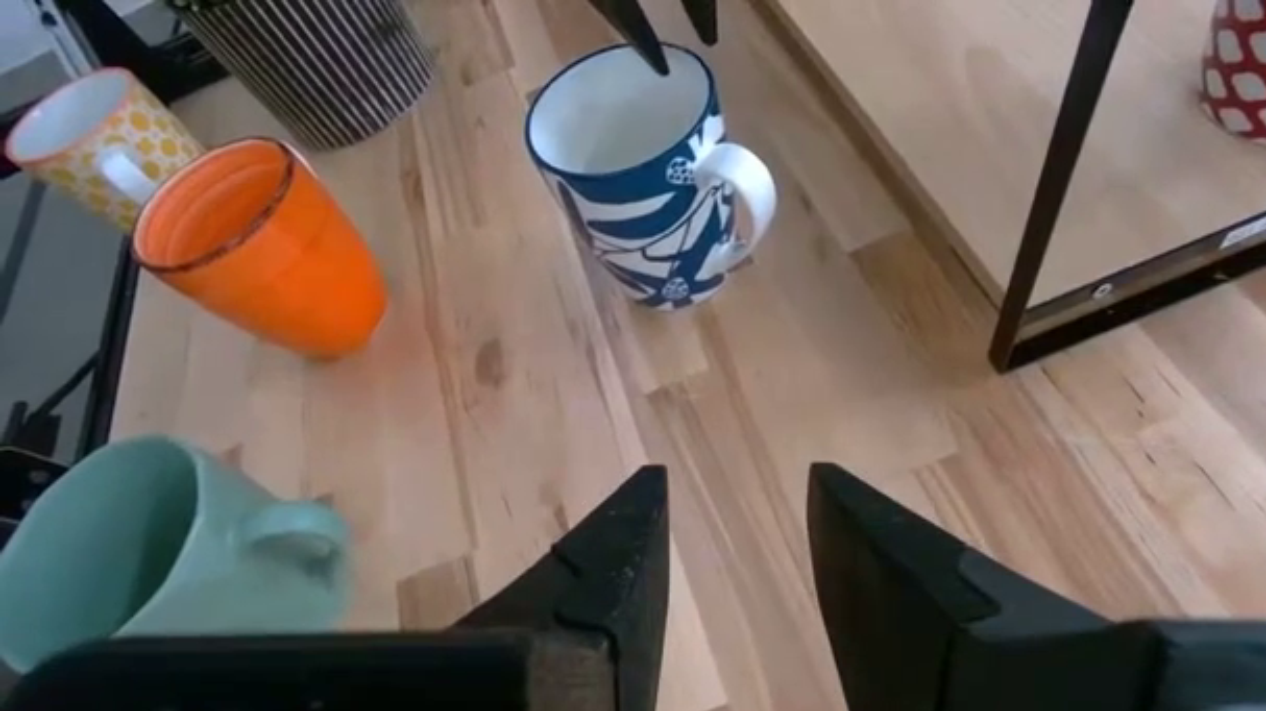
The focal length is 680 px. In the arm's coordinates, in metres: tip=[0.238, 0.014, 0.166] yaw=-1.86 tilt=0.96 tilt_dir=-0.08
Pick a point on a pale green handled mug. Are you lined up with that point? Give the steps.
Pale green handled mug: at (159, 551)
Where the gripper would land if it went straight down: (836, 673)
Gap right in the image ≈ -0.287 m
Gap up in the image ≈ 0.051 m
Image right, in the arm's axes = (cos(yaw), sin(yaw)) = (cos(-1.86), sin(-1.86)) = (-0.285, -0.958)
Image up, in the arm's axes = (-sin(yaw), cos(yaw)) = (0.958, -0.285)
Move = gap right × image right + gap up × image up = -0.287 × (-0.285, -0.958) + 0.051 × (0.958, -0.285) = (0.131, 0.260) m
New position = tip + move = (0.238, 0.014) + (0.131, 0.260) = (0.369, 0.274) m
Distance to move = √(0.131² + 0.260²) = 0.291 m
Lined up (within 0.02 m)? 0.291 ≥ 0.02, so no
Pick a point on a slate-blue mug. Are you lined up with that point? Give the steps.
Slate-blue mug: at (641, 165)
Where the gripper would land if it went straight down: (836, 673)
Gap right in the image ≈ -0.046 m
Gap up in the image ≈ 0.169 m
Image right, in the arm's axes = (cos(yaw), sin(yaw)) = (cos(-1.86), sin(-1.86)) = (-0.285, -0.958)
Image up, in the arm's axes = (-sin(yaw), cos(yaw)) = (0.958, -0.285)
Move = gap right × image right + gap up × image up = -0.046 × (-0.285, -0.958) + 0.169 × (0.958, -0.285) = (0.175, -0.004) m
New position = tip + move = (0.238, 0.014) + (0.175, -0.004) = (0.413, 0.010) m
Distance to move = √(0.175² + (-0.004)²) = 0.175 m
Lined up (within 0.02 m)? 0.175 ≥ 0.02, so no
